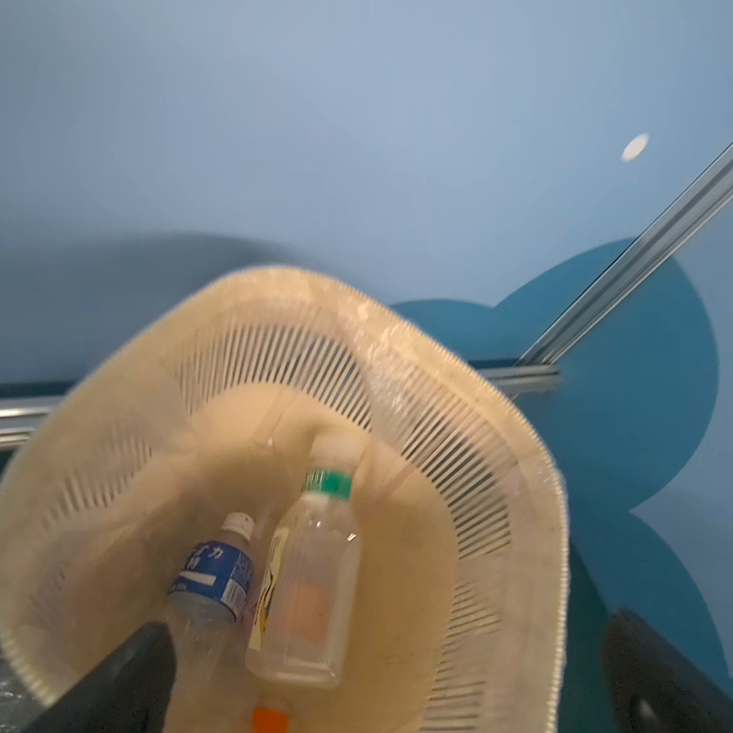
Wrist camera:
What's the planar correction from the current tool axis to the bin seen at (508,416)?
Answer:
Right: 84 millimetres / down: 57 millimetres
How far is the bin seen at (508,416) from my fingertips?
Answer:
Around 204 millimetres
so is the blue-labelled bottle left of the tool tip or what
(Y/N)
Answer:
Y
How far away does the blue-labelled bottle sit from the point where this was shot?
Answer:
Around 294 millimetres
